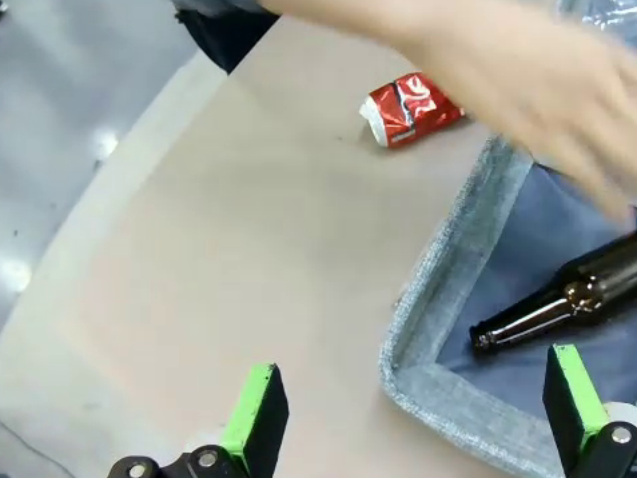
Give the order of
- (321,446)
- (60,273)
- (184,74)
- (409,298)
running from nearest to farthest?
(409,298) → (321,446) → (60,273) → (184,74)

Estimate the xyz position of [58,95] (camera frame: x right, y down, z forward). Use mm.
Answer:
(-1323, -717, 2124)

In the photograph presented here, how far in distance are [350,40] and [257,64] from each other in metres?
0.111

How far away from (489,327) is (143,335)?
30.1 cm

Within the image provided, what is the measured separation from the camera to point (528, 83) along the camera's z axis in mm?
230

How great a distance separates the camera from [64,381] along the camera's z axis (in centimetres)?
145.8

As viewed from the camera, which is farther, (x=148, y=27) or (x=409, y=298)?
(x=148, y=27)

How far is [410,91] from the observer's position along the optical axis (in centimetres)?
41.1

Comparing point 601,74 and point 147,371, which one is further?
point 147,371

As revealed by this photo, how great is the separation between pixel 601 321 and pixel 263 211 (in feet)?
1.003

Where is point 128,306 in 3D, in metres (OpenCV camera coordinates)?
(-0.183, 0.064, 0.438)

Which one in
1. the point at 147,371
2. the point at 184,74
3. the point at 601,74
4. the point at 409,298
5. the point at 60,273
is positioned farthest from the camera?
the point at 184,74

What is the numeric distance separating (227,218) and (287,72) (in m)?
0.182

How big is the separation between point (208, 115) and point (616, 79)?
0.413 metres

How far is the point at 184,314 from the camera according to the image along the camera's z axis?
0.421m

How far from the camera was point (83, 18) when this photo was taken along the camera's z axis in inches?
95.09

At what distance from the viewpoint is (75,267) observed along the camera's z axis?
5.377 feet

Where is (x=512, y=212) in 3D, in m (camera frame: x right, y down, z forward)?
(0.164, -0.022, 0.386)

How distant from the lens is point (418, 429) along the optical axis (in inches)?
13.33

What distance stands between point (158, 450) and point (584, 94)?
1.438 metres

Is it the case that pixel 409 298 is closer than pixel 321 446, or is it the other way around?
pixel 409 298

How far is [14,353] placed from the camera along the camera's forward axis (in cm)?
154.9

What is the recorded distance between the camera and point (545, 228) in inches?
14.72
